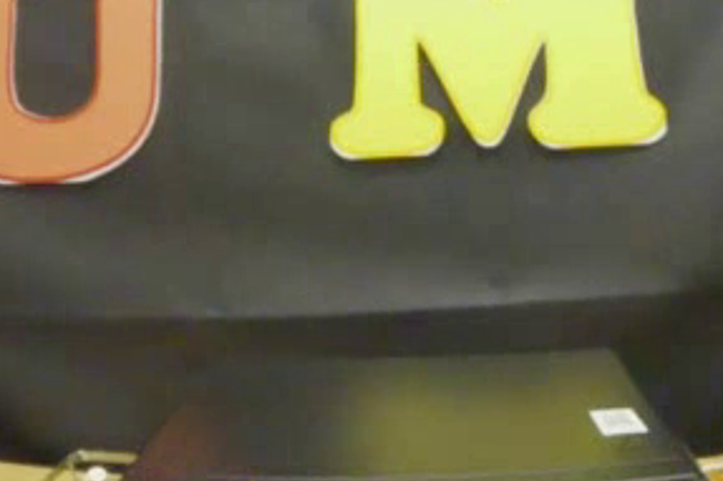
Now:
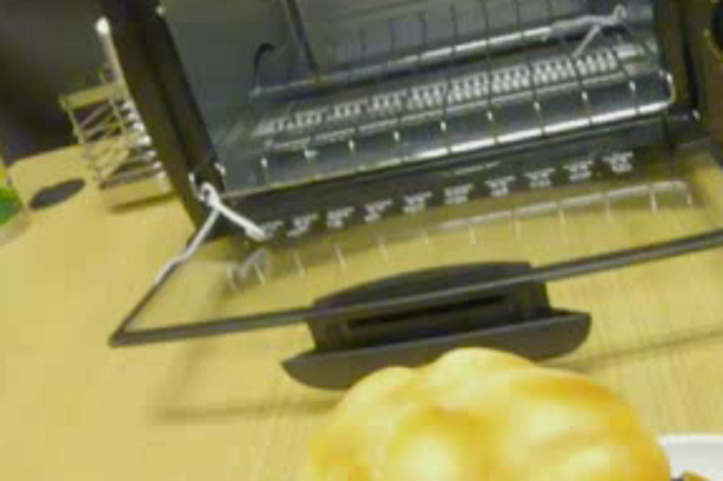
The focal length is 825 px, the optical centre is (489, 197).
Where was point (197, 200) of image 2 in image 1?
out of view
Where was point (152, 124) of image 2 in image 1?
out of view
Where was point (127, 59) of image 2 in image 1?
out of view
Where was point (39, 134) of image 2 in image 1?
out of view
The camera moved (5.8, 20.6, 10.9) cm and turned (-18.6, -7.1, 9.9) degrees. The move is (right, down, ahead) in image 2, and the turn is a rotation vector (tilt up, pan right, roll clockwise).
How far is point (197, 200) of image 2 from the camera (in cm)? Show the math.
Match in image 1: out of view, so can't triangulate
Depth ≈ 40.4 cm
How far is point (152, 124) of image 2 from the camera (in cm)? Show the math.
Match in image 1: out of view, so can't triangulate
Depth ≈ 38.5 cm
